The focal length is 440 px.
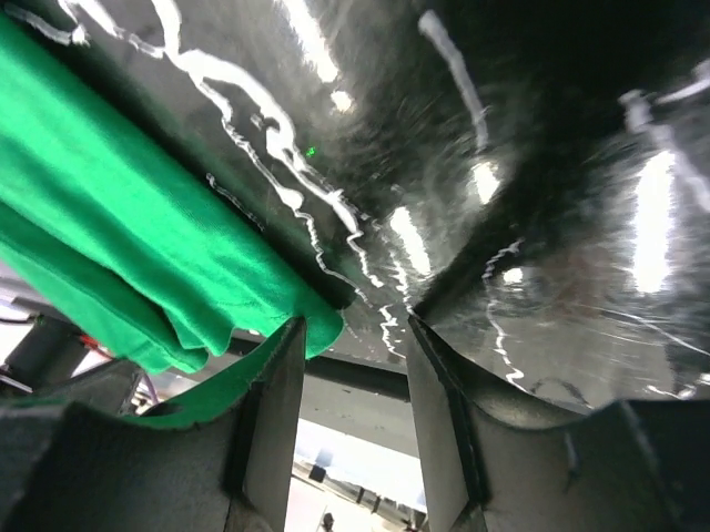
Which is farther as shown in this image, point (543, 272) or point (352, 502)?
point (352, 502)

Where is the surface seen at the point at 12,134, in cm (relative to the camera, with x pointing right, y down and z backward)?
(-10.9, -4.3, -13.5)

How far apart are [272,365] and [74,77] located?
0.288ft

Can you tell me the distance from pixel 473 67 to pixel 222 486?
0.073 meters

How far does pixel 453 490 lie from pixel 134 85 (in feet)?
0.373

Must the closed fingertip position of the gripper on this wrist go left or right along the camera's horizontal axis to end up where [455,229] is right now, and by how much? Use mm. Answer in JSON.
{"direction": "right", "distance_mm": 24}

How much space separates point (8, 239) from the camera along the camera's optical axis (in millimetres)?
201

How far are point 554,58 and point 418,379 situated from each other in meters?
0.087

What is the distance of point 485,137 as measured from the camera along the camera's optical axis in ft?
0.252

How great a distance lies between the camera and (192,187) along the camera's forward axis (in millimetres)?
126

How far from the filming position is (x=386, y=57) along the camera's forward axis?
0.071m

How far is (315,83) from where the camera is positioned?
8.2 centimetres

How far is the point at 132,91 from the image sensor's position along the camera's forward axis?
0.347 feet

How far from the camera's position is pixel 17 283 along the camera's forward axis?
43.4 centimetres

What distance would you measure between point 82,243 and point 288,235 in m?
0.104

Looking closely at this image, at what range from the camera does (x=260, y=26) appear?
7.6cm

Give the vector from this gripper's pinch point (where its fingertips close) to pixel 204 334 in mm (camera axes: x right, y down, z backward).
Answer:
(-72, 11, -56)

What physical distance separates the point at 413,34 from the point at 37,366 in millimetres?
531

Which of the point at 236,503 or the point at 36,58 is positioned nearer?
the point at 236,503

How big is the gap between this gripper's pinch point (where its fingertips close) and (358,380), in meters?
0.101

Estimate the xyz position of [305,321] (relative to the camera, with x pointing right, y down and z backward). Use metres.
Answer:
(-0.019, 0.018, -0.150)

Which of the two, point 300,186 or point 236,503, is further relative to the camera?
point 300,186

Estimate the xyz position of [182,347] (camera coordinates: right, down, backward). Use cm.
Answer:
(-9.6, 4.2, -23.5)

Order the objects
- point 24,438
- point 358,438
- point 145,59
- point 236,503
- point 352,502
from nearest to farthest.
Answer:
point 24,438 < point 236,503 < point 145,59 < point 358,438 < point 352,502

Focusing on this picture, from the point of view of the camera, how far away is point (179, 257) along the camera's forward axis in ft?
0.535

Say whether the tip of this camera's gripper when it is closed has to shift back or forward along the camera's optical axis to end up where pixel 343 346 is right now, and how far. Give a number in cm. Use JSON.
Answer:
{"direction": "forward", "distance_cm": 4.9}

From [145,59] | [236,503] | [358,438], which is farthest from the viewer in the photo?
[358,438]
